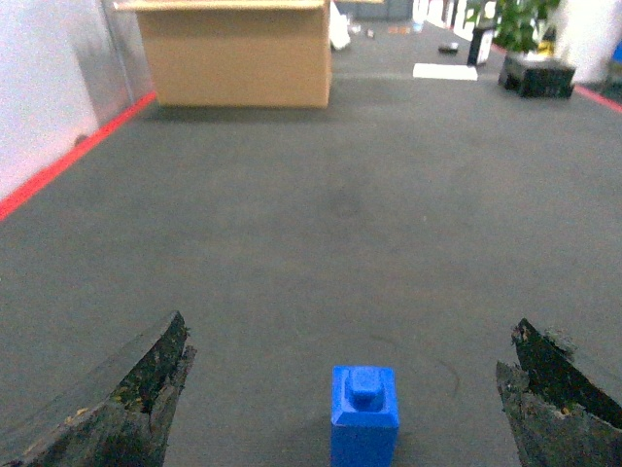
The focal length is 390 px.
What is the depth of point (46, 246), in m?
0.552
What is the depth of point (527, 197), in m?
0.658
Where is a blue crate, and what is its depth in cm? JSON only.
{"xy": [365, 418], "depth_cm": 26.3}
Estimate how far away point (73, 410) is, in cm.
6.6
